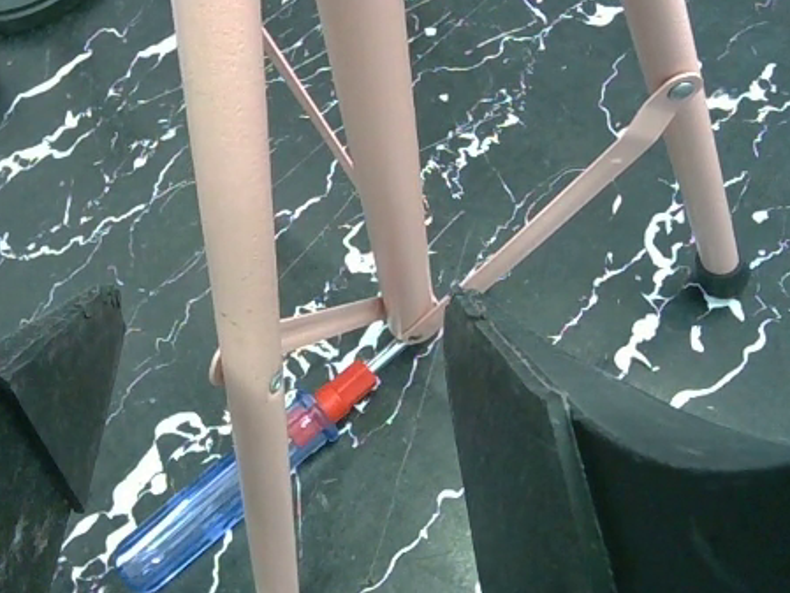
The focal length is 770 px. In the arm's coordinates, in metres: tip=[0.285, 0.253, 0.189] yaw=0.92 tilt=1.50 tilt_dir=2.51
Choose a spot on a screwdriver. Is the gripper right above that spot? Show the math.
Screwdriver: at (187, 527)
Spot straight below the gripper: (276, 304)
Error right in the image ≈ -0.067 m
Error up in the image ≈ -0.003 m
Image right, in the arm's axes = (cos(yaw), sin(yaw)) = (cos(0.92), sin(0.92)) = (0.606, 0.796)
Image up, in the arm's axes = (-sin(yaw), cos(yaw)) = (-0.796, 0.606)
Move = error right × image right + error up × image up = -0.067 × (0.606, 0.796) + (-0.003) × (-0.796, 0.606) = (-0.038, -0.055) m
New position = tip + move = (0.285, 0.253) + (-0.038, -0.055) = (0.247, 0.198) m
Distance to move = √((-0.038)² + (-0.055)²) = 0.067 m
Lined up (within 0.02 m)? 0.067 ≥ 0.02, so no
